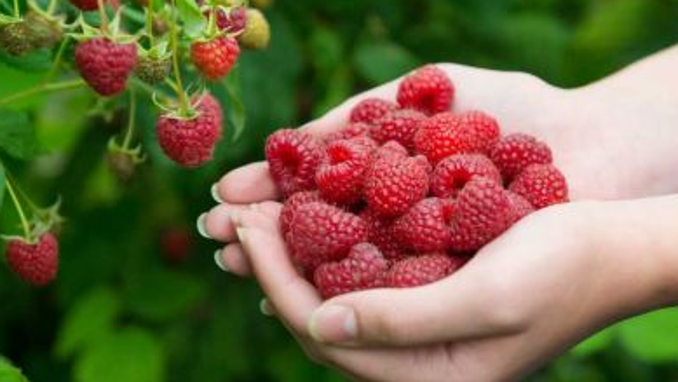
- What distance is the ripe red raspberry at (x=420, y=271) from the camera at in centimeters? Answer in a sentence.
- In this image, the depth of the ripe red raspberry at (x=420, y=271) is roughly 46.2 cm.
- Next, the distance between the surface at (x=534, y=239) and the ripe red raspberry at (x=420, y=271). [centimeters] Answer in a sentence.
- The Euclidean distance from the surface at (x=534, y=239) to the ripe red raspberry at (x=420, y=271) measures 4.3 cm.
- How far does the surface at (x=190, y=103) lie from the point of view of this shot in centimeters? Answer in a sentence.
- The camera is separated from the surface at (x=190, y=103) by 45.3 cm.
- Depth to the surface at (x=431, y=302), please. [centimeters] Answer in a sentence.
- Along the camera's viewing axis, the surface at (x=431, y=302) is 42.3 cm out.
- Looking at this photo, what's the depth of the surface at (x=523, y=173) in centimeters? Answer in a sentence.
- In this image, the depth of the surface at (x=523, y=173) is roughly 50.1 cm.
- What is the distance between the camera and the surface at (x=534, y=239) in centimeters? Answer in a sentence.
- Along the camera's viewing axis, the surface at (x=534, y=239) is 43.2 cm out.
